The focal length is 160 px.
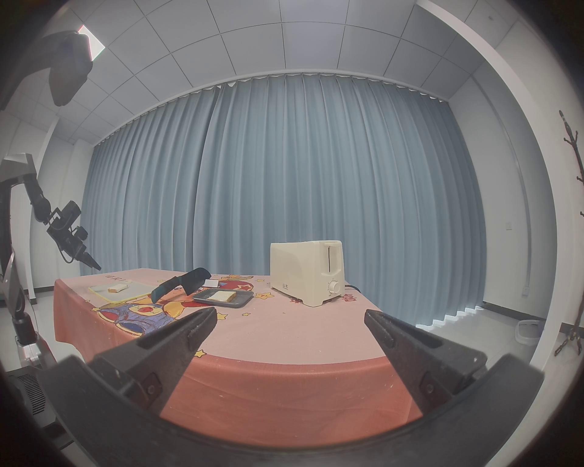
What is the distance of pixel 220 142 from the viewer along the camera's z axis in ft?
4.536

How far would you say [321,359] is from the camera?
0.179 m

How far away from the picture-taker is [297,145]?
1324 mm

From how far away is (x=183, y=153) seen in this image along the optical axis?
1349 mm

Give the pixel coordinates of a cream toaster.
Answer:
(307, 271)

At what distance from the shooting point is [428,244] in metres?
1.203

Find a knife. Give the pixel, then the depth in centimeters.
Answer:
(179, 282), 39.5 centimeters

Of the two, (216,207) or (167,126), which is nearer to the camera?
(216,207)

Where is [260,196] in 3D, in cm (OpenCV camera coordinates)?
(-25.0, -31.0, 129.4)

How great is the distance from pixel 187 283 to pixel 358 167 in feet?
4.811

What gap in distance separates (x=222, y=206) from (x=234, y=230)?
0.245m

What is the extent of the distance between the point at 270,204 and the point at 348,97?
147.1cm

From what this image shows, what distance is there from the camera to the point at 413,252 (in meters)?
1.209

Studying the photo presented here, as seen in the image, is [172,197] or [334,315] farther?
[172,197]

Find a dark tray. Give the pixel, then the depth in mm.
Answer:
[234, 299], 397 mm

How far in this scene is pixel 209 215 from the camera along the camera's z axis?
1.343m

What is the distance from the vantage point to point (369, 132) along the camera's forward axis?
4.224 ft

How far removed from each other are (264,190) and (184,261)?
982mm

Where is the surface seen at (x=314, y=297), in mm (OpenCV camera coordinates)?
(58, 155, 368)

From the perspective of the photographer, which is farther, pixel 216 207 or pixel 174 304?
pixel 216 207
